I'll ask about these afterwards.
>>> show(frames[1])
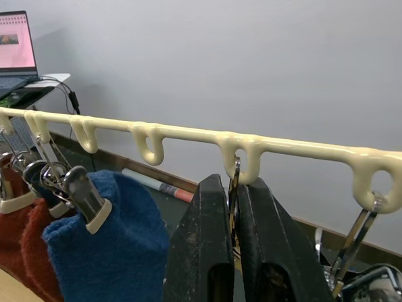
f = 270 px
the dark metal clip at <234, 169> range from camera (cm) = 9.0
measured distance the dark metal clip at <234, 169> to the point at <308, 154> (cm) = 2.4
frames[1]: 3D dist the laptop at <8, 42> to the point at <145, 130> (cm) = 116.9
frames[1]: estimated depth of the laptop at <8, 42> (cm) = 96.5
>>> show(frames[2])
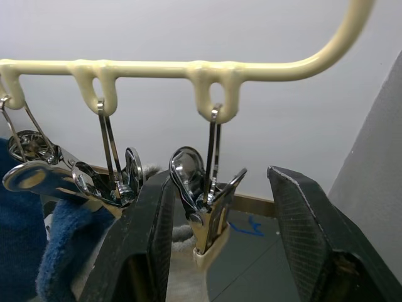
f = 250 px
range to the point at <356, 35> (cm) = 9.0
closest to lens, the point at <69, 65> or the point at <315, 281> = point at <315, 281>
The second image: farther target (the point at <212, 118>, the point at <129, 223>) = point at <212, 118>
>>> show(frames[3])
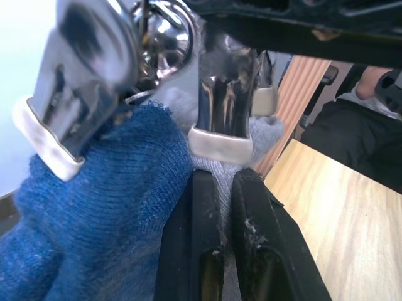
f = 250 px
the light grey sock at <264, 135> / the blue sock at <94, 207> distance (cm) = 7.7
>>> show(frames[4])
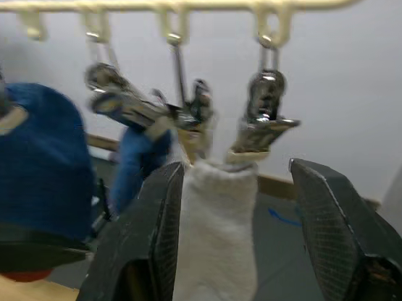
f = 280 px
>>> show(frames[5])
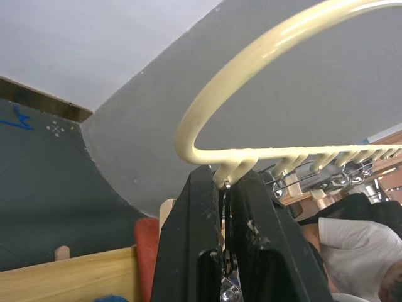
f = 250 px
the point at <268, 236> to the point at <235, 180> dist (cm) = 2.4
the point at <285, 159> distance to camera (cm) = 9.6
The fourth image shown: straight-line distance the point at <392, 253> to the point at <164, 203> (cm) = 5.3
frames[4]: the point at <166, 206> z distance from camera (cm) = 7.3
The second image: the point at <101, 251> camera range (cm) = 6.5
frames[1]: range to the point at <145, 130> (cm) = 9.6
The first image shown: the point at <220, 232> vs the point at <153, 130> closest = point at <220, 232>
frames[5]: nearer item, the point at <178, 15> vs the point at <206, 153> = point at <206, 153>
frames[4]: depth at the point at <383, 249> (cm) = 6.0
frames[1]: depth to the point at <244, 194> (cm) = 8.0
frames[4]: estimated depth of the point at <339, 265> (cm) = 6.7
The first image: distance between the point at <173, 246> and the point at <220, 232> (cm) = 1.2
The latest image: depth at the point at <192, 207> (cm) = 6.8
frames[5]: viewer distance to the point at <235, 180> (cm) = 8.1
